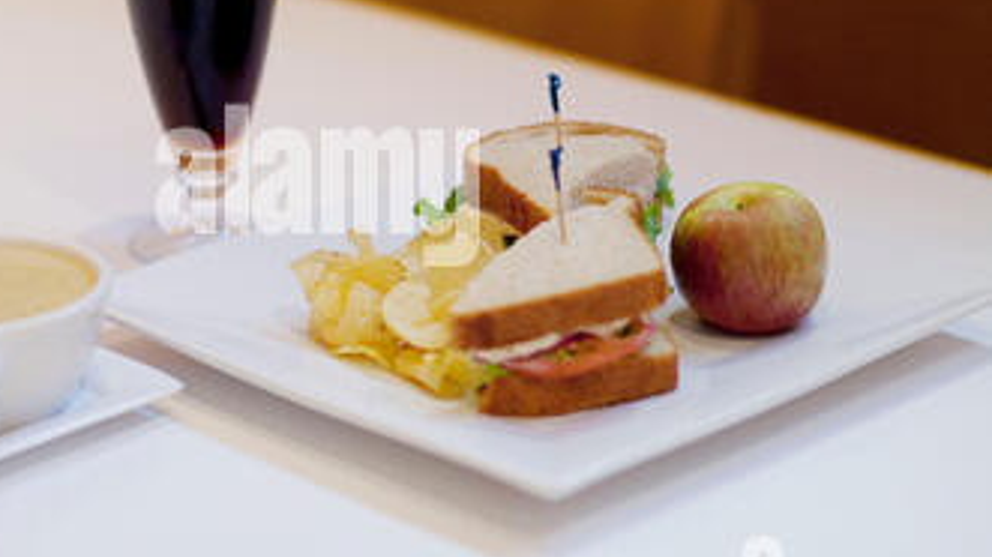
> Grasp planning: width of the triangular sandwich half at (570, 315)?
Probably around 0.090 m.
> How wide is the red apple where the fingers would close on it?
My estimate is 0.061 m.
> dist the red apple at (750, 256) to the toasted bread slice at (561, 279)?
My estimate is 0.089 m.
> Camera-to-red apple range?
Roughly 1.152 m.
